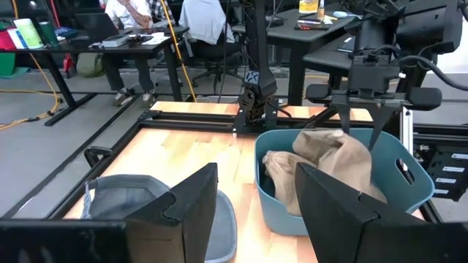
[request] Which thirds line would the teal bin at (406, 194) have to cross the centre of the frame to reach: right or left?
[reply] left
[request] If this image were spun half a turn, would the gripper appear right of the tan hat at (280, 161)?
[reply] yes
